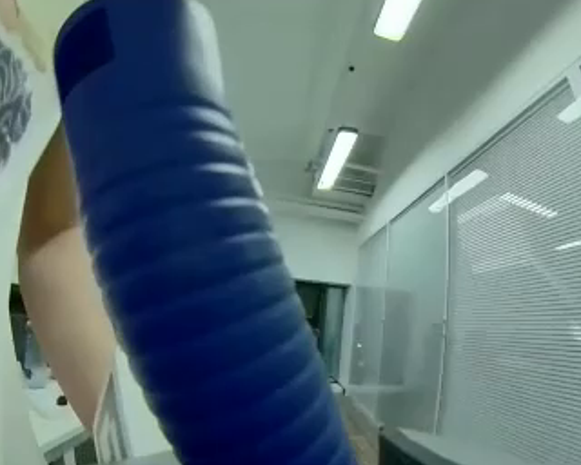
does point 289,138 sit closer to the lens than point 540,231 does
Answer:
nope
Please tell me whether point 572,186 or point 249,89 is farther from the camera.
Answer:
point 249,89
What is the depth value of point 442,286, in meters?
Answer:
about 1.90 meters
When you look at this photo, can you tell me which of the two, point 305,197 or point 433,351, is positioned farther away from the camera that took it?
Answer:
point 305,197
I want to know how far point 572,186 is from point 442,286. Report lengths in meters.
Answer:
about 1.21 meters
